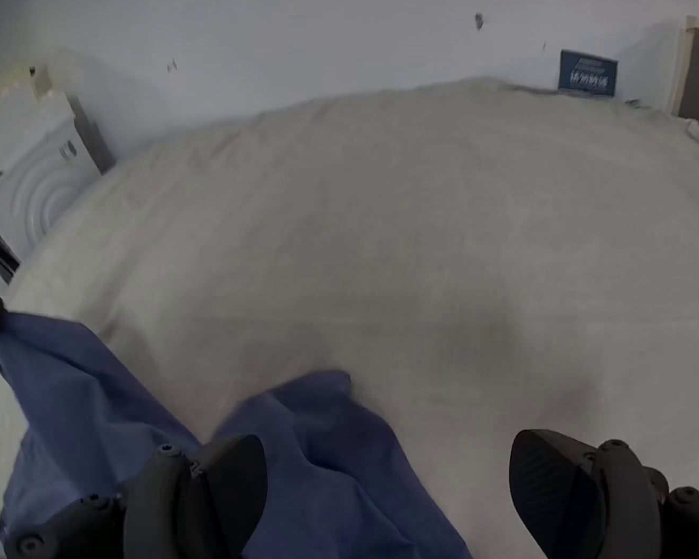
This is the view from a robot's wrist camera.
Next: depth of the point at x=476, y=56 minus depth of the point at x=602, y=351. Answer in centimetres. -> ~46 centimeters
What distance is there between the point at x=459, y=167 and the point at x=476, y=56, in centimetres? -> ~58 centimeters
Can you tell me which is farther away, the point at x=458, y=238 or the point at x=276, y=413? -> The point at x=458, y=238
How much farther off is the point at x=386, y=304 than the point at x=552, y=381, in centimetres? -> ~7 centimeters
Let me know the depth of the point at x=459, y=167. Answer in centimetres. -> ~32 centimeters
Work out how far the point at x=458, y=238 is from the point at x=386, y=304. Answer in centimetres. -> ~9 centimeters
